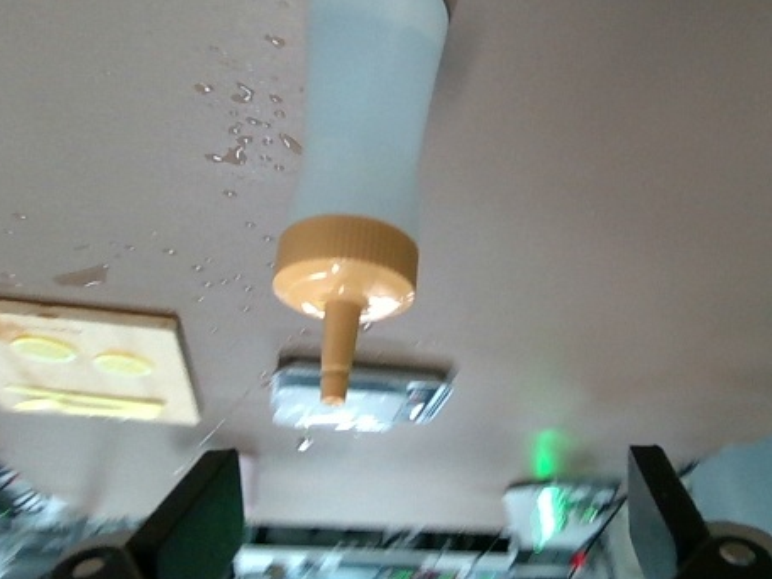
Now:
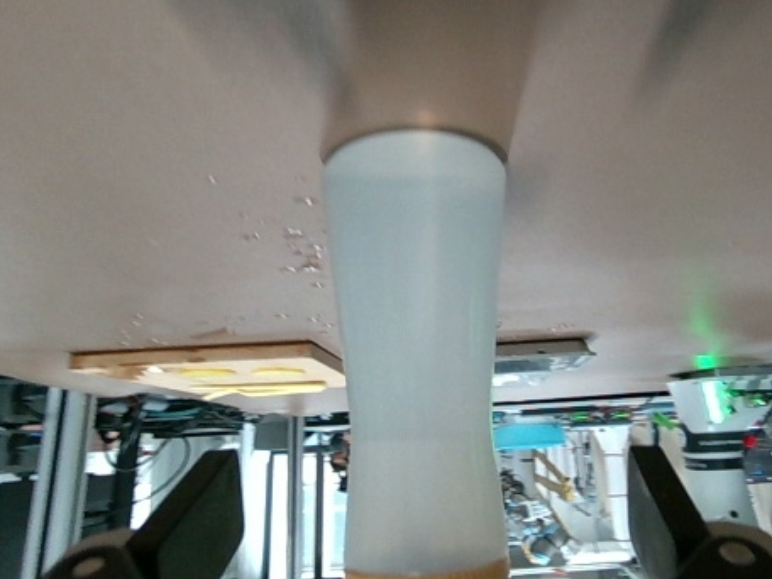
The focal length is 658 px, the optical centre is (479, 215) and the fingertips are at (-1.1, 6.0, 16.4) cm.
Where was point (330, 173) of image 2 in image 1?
out of view
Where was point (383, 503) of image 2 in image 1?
[323, 177]
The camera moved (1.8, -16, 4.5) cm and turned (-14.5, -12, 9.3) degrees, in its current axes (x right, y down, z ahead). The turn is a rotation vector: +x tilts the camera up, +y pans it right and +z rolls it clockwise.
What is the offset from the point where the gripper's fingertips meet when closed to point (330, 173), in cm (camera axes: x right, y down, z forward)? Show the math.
Match in image 1: out of view, so can't triangulate
Depth ≈ 24.4 cm
Right of the camera = (x − centre x) × depth ÷ focal length = (330 − 479) × 24.4 ÷ 658 = -5.5 cm
Down from the camera = (y − centre y) × depth ÷ focal length = (173 − 215) × 24.4 ÷ 658 = -1.6 cm
From the fingertips = (right, down, depth) − fingertips = (-5.5, -1.6, 24.4) − (-1.1, 6.0, 16.4) = (-4.4, -7.6, 8.0) cm
Between the fingers? no
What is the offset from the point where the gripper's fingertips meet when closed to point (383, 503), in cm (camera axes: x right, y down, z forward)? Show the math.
Match in image 1: (323, 177)
Lens distortion: small
With the camera's turn undone = (323, 177) rotated by (14.5, 12, -9.3) degrees = (442, 23)
Parallax in y = 23 − 503 = -480 px
Pixels from centre = 23 − 215 = -192 px
Depth = (focal length × move down − pixels from centre × move ahead) ÷ parallax = (658 × (-16) − (-192) × 4.5) ÷ (-480) = (-10528 − (-864)) ÷ (-480) = -9664 ÷ (-480) = 20.1 cm
Right of the camera = (x − centre x) × depth ÷ focal length = (383 − 479) × 20.1 ÷ 658 = -2.9 cm
Down from the camera = (y − centre y) × depth ÷ focal length = (503 − 215) × 20.1 ÷ 658 = 8.8 cm
From the fingertips = (right, down, depth) − fingertips = (-2.9, 8.8, 20.1) − (-1.1, 6.0, 16.4) = (-1.8, 2.8, 3.7) cm
Between the fingers? no
